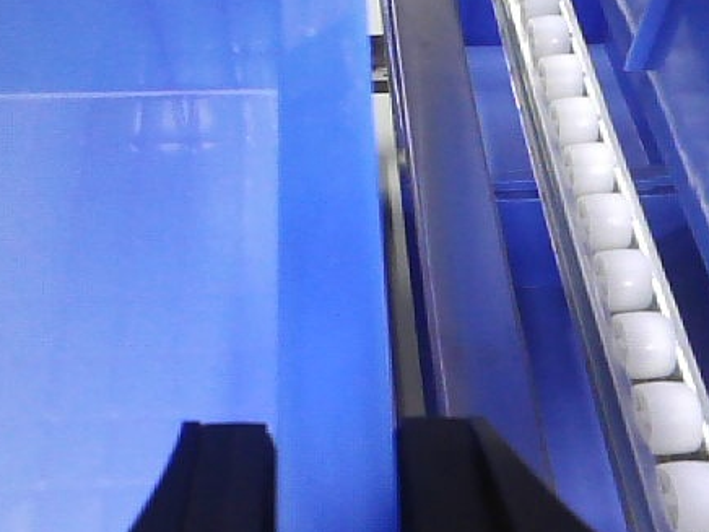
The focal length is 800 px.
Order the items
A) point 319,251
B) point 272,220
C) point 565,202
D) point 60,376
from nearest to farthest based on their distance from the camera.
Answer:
point 319,251 < point 60,376 < point 272,220 < point 565,202

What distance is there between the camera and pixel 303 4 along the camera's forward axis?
0.543ft

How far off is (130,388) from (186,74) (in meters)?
0.12

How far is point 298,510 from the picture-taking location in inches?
4.09

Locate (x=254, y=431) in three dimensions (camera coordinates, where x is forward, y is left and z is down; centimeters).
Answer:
(10.5, 1.3, 2.2)

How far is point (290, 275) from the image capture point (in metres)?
0.12

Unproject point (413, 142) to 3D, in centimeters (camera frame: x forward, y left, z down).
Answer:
(38.1, -2.8, -5.9)

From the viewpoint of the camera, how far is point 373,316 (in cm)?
11.9

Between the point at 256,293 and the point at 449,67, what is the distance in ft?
0.57

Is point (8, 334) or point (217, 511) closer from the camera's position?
point (217, 511)

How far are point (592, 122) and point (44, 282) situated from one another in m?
0.32

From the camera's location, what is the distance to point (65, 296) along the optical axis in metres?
0.27

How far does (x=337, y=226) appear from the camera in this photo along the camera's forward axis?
0.12 metres

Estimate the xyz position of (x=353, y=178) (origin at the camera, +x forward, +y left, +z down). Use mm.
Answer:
(135, 0, -15)

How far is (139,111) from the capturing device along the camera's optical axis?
302 mm

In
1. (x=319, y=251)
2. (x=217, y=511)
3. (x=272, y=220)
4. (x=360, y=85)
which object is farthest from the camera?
(x=272, y=220)

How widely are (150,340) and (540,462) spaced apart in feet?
0.47

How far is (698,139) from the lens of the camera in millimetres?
445

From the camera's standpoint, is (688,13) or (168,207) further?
(688,13)

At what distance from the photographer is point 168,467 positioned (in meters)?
0.10

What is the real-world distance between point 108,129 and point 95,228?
4.1 cm

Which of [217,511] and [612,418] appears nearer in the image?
[217,511]

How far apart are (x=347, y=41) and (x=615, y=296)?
0.27 m
